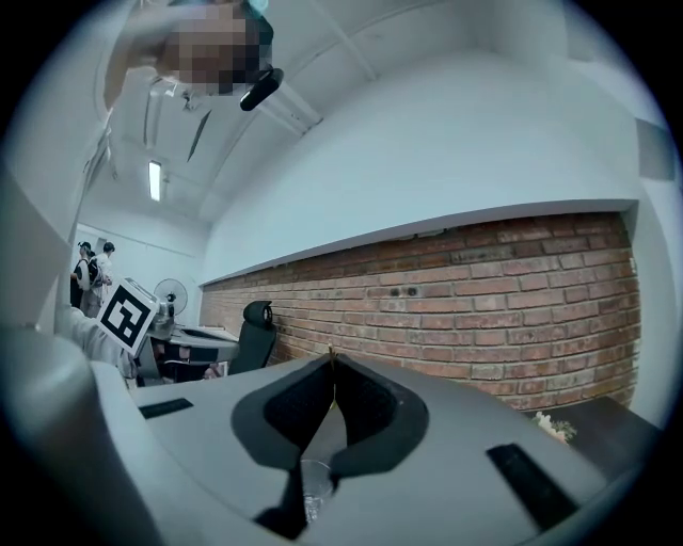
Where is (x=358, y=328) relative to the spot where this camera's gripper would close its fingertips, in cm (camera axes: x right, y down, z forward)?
(8.5, 19.3, 59.6)

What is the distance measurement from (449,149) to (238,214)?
227.6cm

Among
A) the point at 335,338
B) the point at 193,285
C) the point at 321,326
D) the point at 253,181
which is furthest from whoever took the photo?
the point at 193,285

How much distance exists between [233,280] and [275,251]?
1240 millimetres

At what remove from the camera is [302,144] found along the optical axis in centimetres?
122.4

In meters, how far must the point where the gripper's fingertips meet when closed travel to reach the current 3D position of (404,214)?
0.561

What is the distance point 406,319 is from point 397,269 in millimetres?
208

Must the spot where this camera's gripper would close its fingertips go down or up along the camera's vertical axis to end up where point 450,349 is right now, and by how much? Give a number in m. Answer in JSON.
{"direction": "down", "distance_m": 0.209}

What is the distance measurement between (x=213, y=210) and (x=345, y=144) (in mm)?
3606

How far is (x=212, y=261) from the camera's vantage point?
2.271 meters

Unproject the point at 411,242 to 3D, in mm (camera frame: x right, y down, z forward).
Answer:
(298, -135, 641)

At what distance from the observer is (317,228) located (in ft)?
2.635

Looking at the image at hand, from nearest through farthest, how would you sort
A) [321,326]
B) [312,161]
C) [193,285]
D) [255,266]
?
[321,326]
[312,161]
[255,266]
[193,285]

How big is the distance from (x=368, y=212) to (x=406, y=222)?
170 mm

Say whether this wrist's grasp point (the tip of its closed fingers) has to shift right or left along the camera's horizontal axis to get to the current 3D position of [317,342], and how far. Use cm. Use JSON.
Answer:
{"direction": "left", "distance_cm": 11.8}

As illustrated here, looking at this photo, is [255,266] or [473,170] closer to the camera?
[473,170]

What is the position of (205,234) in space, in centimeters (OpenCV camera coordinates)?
(-316.9, -95.0, 306.7)

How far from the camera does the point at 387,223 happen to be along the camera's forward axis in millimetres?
572

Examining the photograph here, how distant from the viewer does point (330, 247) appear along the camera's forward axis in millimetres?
786

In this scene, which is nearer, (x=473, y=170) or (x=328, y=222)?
(x=473, y=170)

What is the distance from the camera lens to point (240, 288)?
1608 mm

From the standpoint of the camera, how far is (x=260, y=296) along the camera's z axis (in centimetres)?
128.3

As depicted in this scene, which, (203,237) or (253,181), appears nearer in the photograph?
(253,181)

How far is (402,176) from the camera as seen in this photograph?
56.7 centimetres

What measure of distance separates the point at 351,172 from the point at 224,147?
2245 millimetres

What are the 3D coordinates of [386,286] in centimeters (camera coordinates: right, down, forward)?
(19.6, 5.1, 67.0)

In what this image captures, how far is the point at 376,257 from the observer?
727mm
